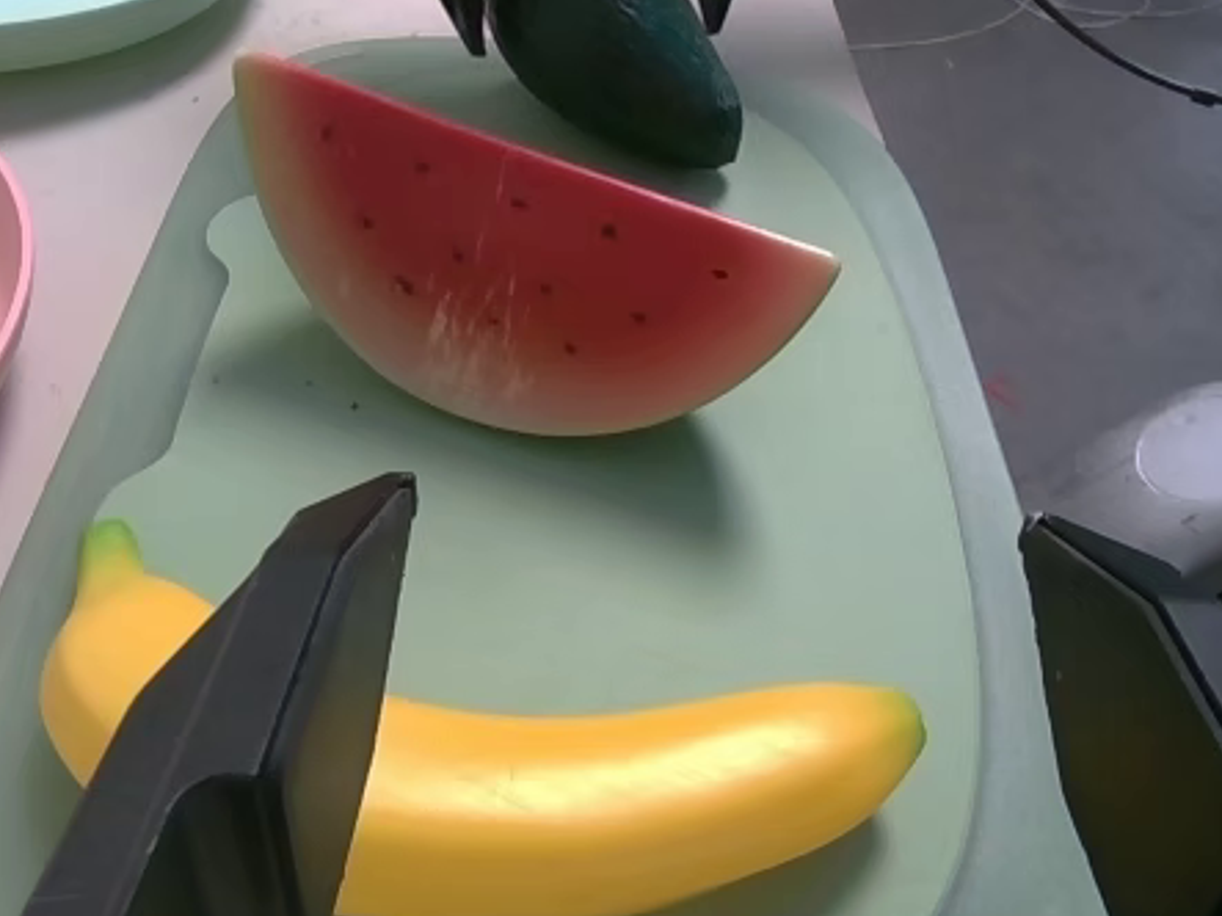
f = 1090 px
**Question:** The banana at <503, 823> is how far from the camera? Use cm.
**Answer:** 17.3 centimeters

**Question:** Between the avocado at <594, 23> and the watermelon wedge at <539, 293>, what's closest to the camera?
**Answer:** The watermelon wedge

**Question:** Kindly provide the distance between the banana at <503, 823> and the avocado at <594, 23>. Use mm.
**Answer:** 232 millimeters

